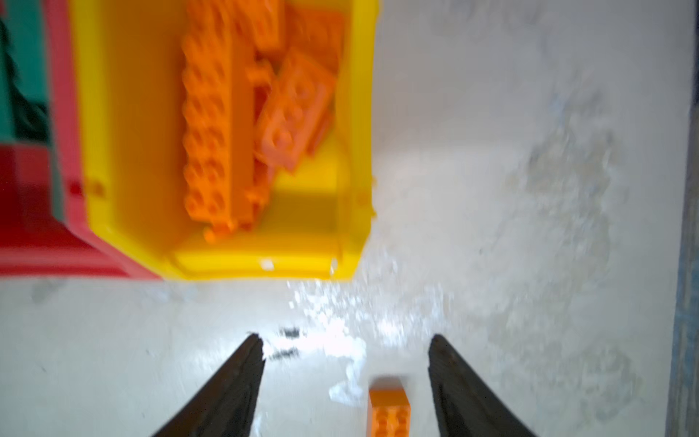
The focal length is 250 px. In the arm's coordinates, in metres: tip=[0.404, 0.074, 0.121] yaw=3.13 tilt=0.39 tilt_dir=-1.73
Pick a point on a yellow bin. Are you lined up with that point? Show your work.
Yellow bin: at (122, 150)
Spot straight below the gripper: (334, 271)
Offset right in the picture ≈ -0.094 m
Offset up in the picture ≈ 0.076 m
Picture right, in the arm's axes = (cos(yaw), sin(yaw)) = (cos(3.13), sin(3.13)) = (-1.000, 0.012)
Picture up, in the arm's axes = (-sin(yaw), cos(yaw)) = (-0.012, -1.000)
Move = offset right × picture right + offset up × picture up = -0.094 × (-1.000, 0.012) + 0.076 × (-0.012, -1.000) = (0.093, -0.077) m
New position = tip + move = (0.404, 0.074) + (0.093, -0.077) = (0.497, -0.003) m
Length of the move = √(0.093² + (-0.077)²) = 0.121 m
Lined up (within 0.02 m)? 0.121 ≥ 0.02, so no
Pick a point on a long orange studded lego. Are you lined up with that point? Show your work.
Long orange studded lego: at (299, 99)
Spot straight below the gripper: (334, 271)
Offset right in the picture ≈ -0.021 m
Offset up in the picture ≈ 0.113 m
Picture right, in the arm's axes = (cos(yaw), sin(yaw)) = (cos(3.13), sin(3.13)) = (-1.000, 0.012)
Picture up, in the arm's axes = (-sin(yaw), cos(yaw)) = (-0.012, -1.000)
Move = offset right × picture right + offset up × picture up = -0.021 × (-1.000, 0.012) + 0.113 × (-0.012, -1.000) = (0.020, -0.113) m
New position = tip + move = (0.404, 0.074) + (0.020, -0.113) = (0.424, -0.039) m
Length of the move = √(0.020² + (-0.113)²) = 0.115 m
Lined up (within 0.02 m)? 0.115 ≥ 0.02, so no
